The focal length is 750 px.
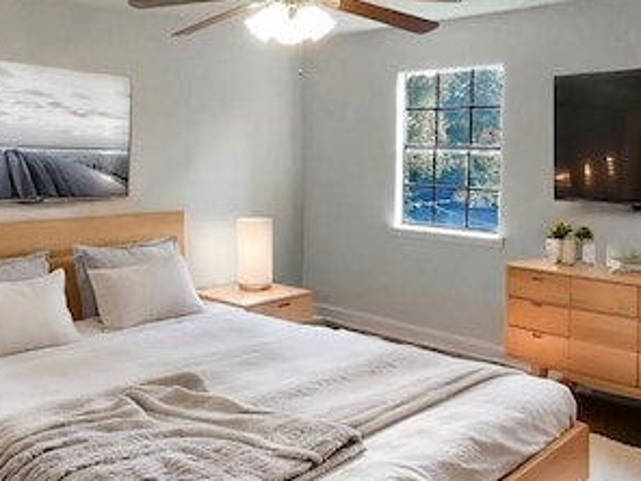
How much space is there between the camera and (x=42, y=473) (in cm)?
214

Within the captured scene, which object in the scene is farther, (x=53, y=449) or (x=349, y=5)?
(x=349, y=5)

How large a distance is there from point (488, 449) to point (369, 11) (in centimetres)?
167

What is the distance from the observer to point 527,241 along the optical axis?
5440 mm

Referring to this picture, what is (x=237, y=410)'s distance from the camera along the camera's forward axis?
271cm

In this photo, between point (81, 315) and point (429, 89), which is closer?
point (81, 315)

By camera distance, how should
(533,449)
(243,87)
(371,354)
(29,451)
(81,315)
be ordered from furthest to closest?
1. (243,87)
2. (81,315)
3. (371,354)
4. (533,449)
5. (29,451)

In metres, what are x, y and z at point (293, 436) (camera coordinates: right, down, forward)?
(-0.09, 0.66, 2.49)

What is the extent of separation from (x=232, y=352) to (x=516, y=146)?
2786 millimetres

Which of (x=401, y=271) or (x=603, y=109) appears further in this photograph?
(x=401, y=271)

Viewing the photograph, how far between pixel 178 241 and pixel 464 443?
9.74 feet

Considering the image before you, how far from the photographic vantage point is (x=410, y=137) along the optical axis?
608 centimetres

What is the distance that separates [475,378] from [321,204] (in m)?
3.32

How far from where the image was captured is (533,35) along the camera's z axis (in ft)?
17.5

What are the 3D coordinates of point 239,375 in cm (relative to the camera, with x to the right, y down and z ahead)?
(-36, 60, 323)

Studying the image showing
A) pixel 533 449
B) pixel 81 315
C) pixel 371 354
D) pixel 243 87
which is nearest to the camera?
pixel 533 449

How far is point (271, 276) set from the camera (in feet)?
18.5

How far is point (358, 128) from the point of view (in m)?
6.20

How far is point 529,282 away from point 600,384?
28.4 inches

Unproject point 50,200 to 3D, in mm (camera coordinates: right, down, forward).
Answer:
(-1598, -242, 4309)

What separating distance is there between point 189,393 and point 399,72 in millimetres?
3802

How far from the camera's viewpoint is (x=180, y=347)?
12.0 ft

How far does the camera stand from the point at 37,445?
89.9 inches
